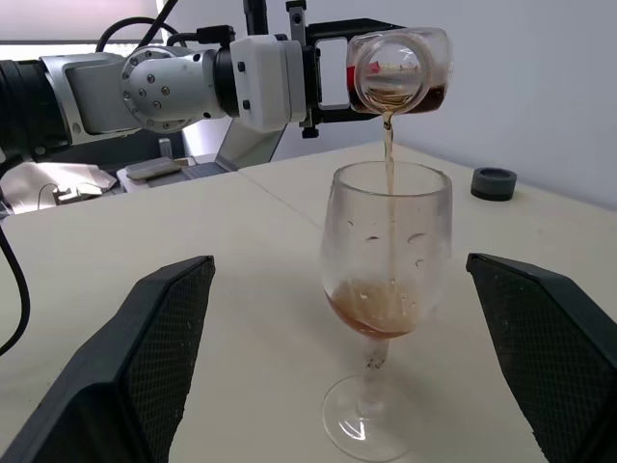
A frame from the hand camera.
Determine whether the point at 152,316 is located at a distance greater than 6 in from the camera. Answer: No
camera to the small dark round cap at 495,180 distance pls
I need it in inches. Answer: The camera is 23 in from the small dark round cap at 495,180.
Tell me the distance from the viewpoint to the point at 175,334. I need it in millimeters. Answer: That's 76 mm.
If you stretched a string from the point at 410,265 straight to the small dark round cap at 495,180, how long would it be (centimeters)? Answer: Straight line: 47 cm.
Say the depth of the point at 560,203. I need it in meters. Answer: Close to 0.58 m.
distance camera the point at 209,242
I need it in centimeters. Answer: 49 cm from the camera.
